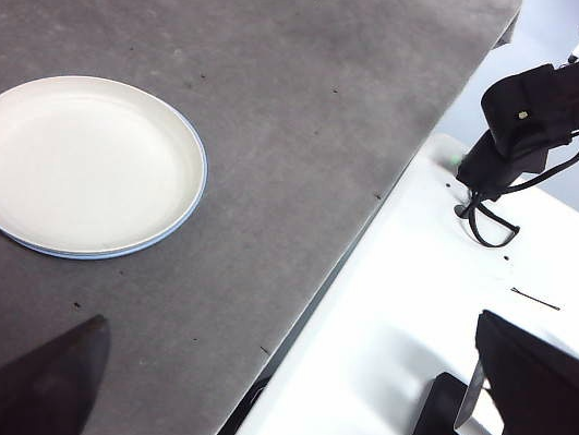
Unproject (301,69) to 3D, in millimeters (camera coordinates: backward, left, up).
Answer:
(-636, -16, 192)

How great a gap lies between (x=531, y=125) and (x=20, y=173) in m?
0.492

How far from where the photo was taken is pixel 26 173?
1.514 ft

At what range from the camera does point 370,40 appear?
0.704m

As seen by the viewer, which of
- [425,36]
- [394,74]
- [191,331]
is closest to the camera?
[191,331]

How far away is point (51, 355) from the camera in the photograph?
0.100 metres

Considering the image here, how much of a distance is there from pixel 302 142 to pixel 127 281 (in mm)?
251

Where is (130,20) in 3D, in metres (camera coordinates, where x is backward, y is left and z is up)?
(-0.604, 0.194, 0.241)

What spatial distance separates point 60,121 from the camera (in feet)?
1.642

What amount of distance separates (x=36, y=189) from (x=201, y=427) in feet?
0.846

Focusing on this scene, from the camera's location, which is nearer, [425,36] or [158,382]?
[158,382]

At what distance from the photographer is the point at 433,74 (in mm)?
697

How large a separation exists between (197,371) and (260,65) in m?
0.381

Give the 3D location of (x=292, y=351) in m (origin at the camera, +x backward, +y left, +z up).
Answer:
(-0.435, -0.003, -0.117)

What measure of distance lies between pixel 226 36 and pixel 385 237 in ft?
1.082

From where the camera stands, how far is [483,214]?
0.570 m

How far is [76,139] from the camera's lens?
1.621ft

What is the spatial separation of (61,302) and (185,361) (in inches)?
4.43

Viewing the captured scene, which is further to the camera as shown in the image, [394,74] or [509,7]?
[509,7]

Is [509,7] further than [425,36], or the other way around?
[509,7]

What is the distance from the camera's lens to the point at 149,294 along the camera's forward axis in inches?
17.02

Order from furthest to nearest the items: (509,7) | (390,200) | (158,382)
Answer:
(509,7)
(390,200)
(158,382)

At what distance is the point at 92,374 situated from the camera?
114mm
